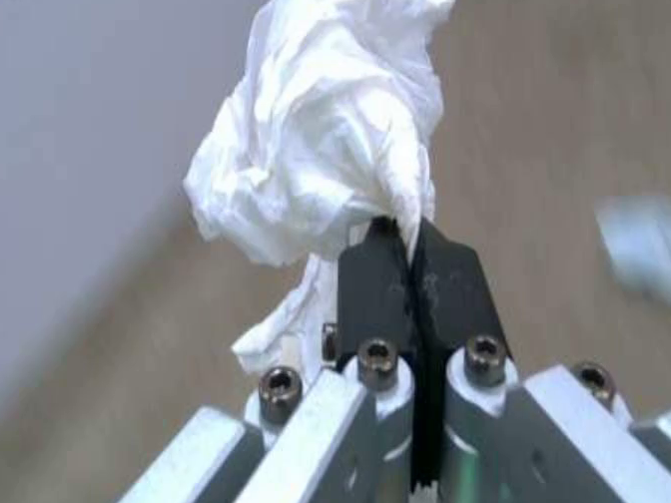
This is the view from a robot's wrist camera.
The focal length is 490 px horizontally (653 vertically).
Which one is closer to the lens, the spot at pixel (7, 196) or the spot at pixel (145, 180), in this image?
Closer: the spot at pixel (7, 196)
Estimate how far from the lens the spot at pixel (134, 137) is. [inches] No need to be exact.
Maybe 36 inches.
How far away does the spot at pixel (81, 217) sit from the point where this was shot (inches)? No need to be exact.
Somewhere near 34 inches.
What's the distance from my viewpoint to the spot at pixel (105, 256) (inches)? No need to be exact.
35 inches or so.
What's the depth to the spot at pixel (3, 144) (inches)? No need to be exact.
30 inches from the camera.
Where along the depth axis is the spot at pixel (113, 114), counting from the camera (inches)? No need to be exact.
Approximately 35 inches.
